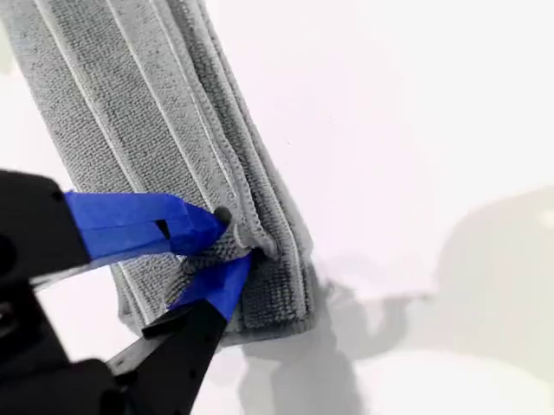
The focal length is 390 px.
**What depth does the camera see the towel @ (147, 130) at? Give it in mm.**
158 millimetres.

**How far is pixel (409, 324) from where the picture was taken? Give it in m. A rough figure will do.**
0.13 metres.

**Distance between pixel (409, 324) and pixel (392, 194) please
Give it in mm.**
46 millimetres.

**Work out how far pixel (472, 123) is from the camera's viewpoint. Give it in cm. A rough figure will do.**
11 centimetres.

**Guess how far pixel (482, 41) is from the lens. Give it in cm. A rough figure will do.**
11 centimetres.

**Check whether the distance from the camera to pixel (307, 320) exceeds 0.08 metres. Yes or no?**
Yes.

